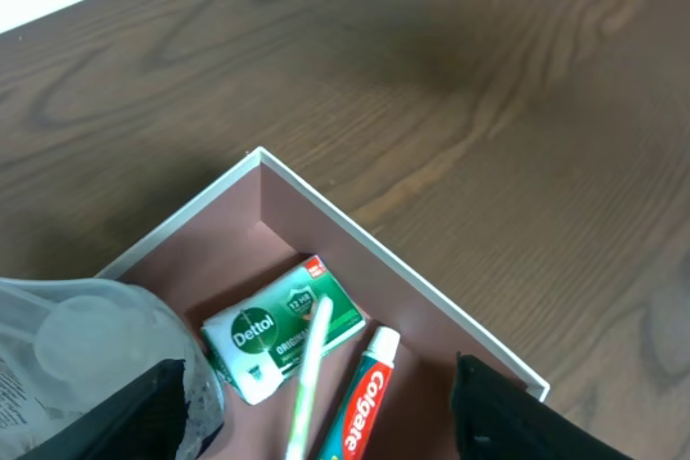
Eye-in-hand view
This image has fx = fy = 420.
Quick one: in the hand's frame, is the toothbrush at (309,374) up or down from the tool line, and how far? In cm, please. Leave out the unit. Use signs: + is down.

11

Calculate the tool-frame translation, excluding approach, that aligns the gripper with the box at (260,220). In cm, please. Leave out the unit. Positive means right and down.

[-4, 6]

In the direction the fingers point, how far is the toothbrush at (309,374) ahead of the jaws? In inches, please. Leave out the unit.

4

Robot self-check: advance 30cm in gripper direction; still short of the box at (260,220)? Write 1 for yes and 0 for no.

0

